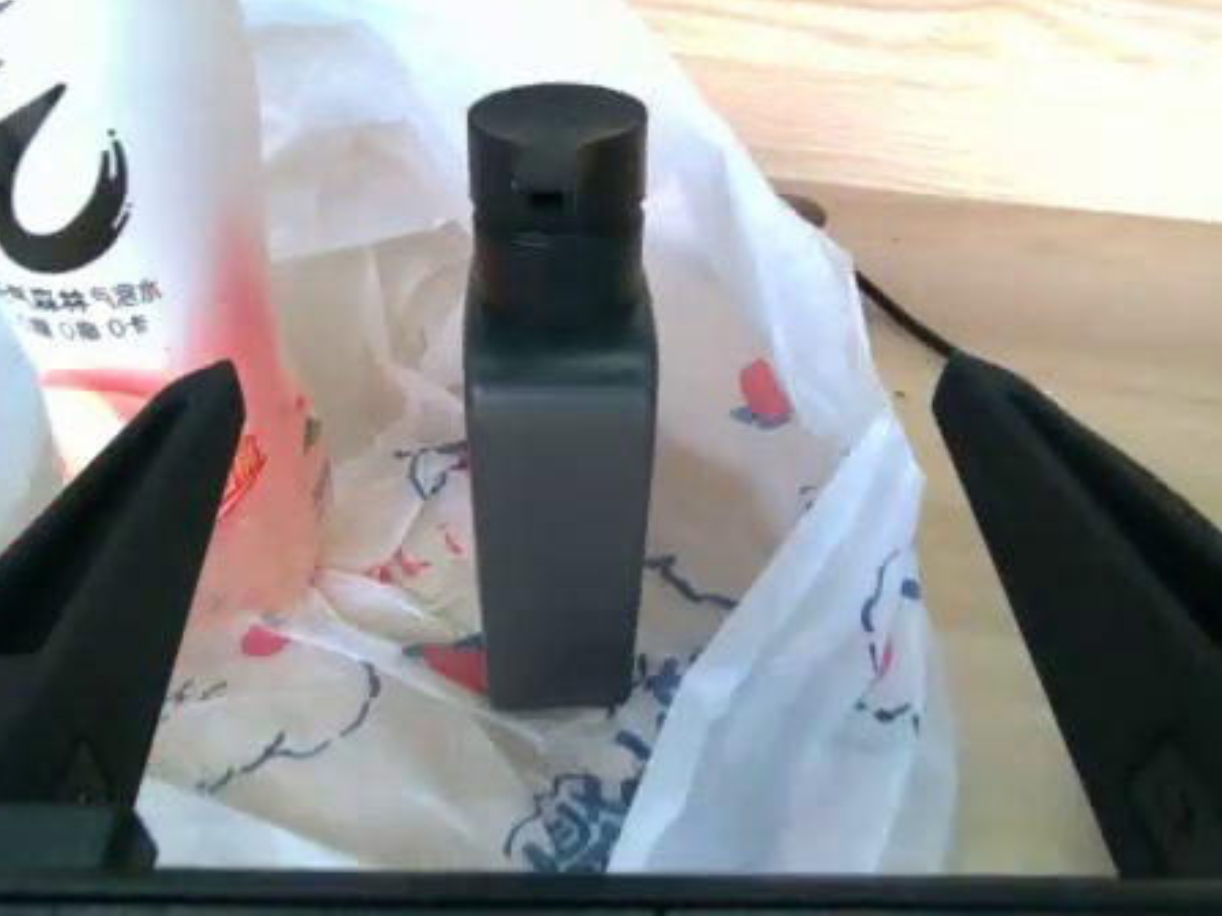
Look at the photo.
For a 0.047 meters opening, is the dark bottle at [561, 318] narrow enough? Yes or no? yes
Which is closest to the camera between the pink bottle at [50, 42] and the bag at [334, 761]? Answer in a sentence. Comparing the pink bottle at [50, 42] and the bag at [334, 761], the smaller distance from the camera belongs to the pink bottle.
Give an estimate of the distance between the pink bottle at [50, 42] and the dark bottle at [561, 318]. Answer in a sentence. A string stretched from the pink bottle at [50, 42] to the dark bottle at [561, 318] would measure 0.084 meters.
